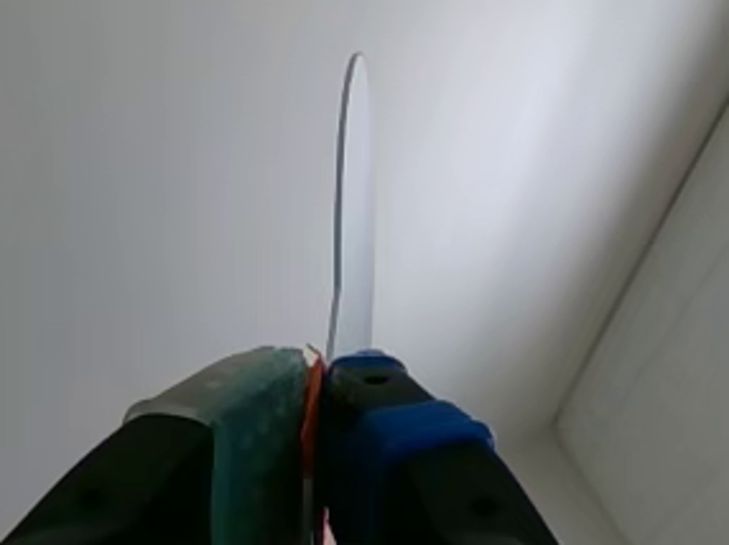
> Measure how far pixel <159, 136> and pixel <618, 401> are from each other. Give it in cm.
Approximately 153 cm
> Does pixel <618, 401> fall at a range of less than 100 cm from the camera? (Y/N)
N
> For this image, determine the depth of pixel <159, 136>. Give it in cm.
Approximately 129 cm
